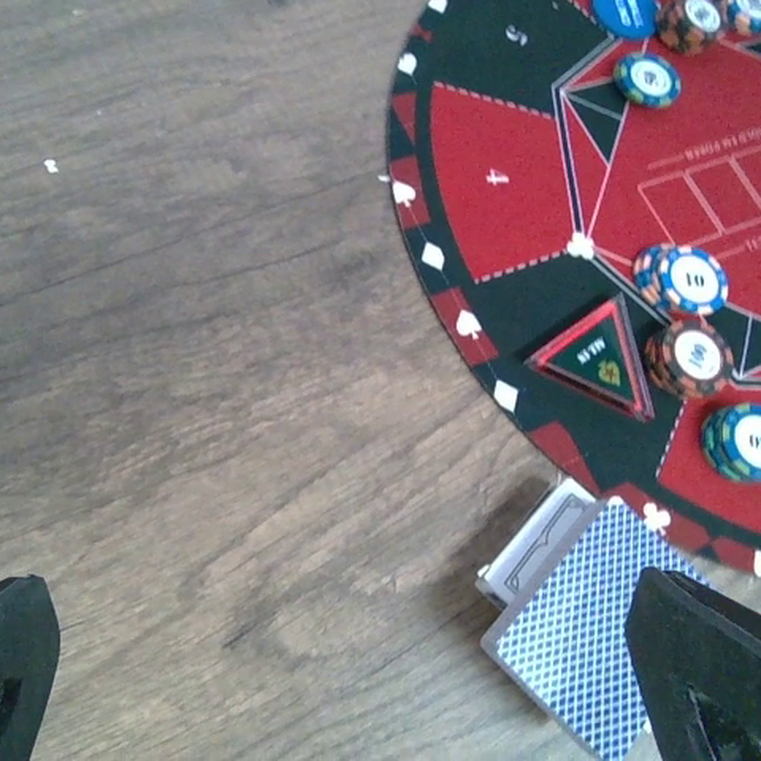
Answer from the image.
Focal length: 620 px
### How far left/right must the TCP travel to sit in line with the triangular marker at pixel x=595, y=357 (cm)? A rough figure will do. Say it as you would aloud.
Thirteen centimetres right.

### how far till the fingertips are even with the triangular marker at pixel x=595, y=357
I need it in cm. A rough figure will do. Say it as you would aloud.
Twenty-three centimetres.

